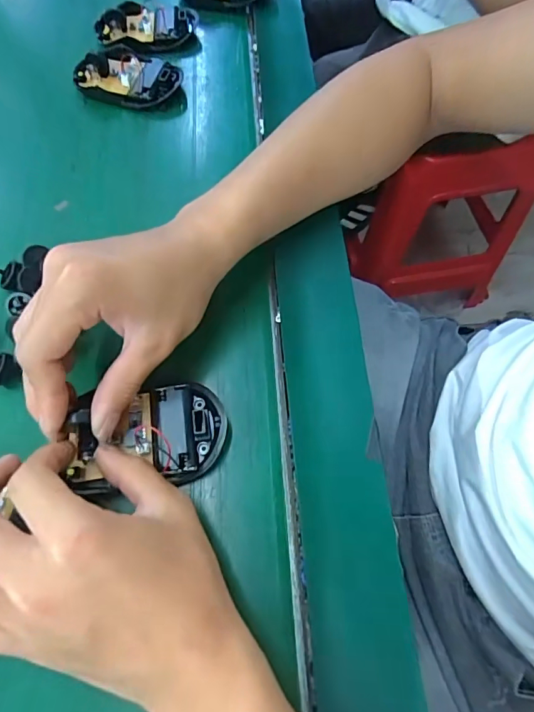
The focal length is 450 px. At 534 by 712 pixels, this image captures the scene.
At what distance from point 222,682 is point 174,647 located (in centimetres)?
2.3

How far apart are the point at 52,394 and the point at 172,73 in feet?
1.006

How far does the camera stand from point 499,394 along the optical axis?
0.341m

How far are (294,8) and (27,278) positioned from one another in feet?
1.217

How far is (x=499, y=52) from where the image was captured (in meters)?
0.257

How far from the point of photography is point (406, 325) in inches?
19.49

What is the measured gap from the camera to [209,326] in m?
0.310

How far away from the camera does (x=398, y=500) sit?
1.360 feet

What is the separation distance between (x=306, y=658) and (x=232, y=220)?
23.0cm

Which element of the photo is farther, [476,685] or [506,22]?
[476,685]

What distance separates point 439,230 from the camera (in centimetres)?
130.6

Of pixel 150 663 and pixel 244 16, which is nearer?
pixel 150 663

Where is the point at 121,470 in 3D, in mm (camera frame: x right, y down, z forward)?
(-75, 57, 234)

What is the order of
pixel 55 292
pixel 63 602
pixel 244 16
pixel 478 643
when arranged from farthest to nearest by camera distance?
pixel 244 16 > pixel 478 643 > pixel 55 292 > pixel 63 602

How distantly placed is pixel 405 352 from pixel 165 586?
0.364 m

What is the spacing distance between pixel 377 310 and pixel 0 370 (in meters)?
0.366

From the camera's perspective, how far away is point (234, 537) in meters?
0.247

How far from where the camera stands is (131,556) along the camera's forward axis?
0.184 meters

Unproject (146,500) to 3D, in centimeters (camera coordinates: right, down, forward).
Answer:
(-5.7, 6.7, 21.6)

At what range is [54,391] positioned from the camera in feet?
0.719

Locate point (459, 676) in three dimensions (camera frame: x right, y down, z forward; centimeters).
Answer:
(15.2, 25.3, 37.3)

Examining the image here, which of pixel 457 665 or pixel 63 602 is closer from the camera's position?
pixel 63 602

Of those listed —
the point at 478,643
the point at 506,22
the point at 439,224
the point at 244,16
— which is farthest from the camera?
the point at 439,224
